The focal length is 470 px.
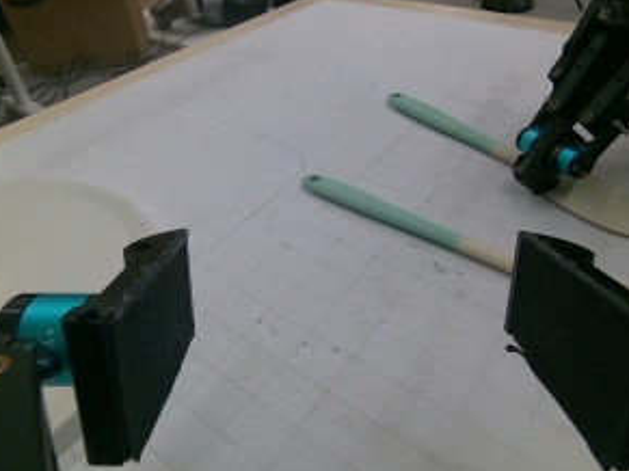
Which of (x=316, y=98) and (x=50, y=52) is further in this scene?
(x=50, y=52)

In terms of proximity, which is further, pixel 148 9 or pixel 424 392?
pixel 148 9

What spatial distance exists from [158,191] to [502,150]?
0.752ft

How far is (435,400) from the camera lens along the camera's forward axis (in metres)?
0.188

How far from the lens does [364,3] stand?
59.8cm

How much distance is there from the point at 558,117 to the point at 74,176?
313 mm

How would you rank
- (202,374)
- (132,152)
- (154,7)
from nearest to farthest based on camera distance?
(202,374), (132,152), (154,7)

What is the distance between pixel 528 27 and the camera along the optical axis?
54.3 cm

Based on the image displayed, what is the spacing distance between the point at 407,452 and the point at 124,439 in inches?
5.15

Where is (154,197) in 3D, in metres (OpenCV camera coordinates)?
(-0.103, -0.024, 0.299)

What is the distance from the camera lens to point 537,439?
17.4 centimetres

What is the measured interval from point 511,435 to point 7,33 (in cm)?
254.7

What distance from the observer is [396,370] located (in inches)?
7.81

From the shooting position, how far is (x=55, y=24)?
198.6 cm

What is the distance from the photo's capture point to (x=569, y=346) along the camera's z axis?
82 mm

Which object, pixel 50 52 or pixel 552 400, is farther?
pixel 50 52

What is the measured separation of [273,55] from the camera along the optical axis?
0.477 meters

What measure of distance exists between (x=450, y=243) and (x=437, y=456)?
0.113 meters

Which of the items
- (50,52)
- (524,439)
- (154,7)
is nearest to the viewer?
(524,439)

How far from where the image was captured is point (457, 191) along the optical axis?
29.0 centimetres

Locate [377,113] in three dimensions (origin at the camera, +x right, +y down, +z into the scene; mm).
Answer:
(49, -96, 371)

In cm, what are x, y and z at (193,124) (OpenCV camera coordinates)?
(-9.6, -8.8, 37.0)

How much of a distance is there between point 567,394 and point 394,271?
6.28 inches
